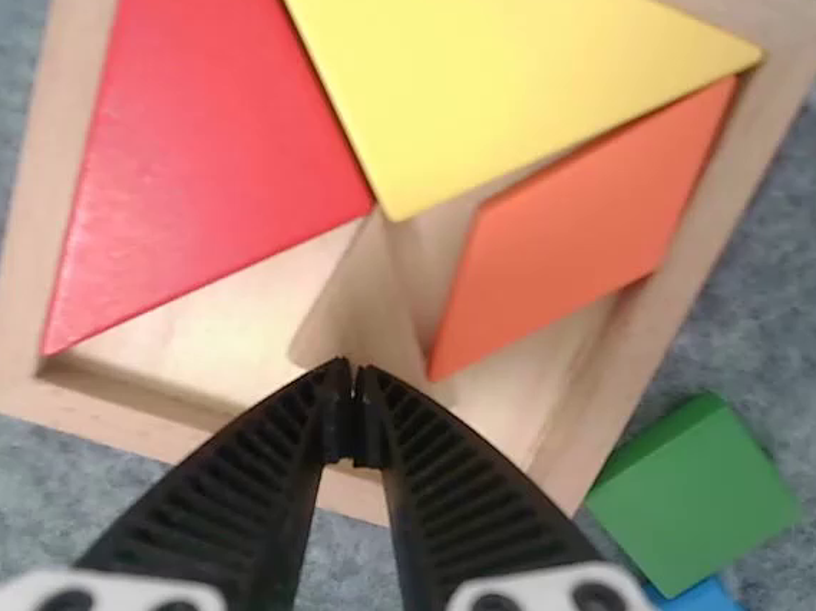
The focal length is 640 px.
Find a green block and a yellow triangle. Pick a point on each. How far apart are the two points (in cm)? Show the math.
Green block: pixel (690, 495), depth: about 13.7 cm
Yellow triangle: pixel (489, 50), depth: about 10.8 cm
Difference in the image plane: about 9.6 cm
Depth difference = 13.7 - 10.8 = 2.9 cm
Distance = sqrt(difference in the image plane^2 + depth difference^2) = sqrt(9.6^2 + 2.9^2) = 10.0 cm
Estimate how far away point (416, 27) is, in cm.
10.6
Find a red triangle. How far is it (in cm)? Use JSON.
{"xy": [204, 149], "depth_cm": 11.1}
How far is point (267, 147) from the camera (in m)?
0.11
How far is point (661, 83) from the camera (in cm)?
11.1
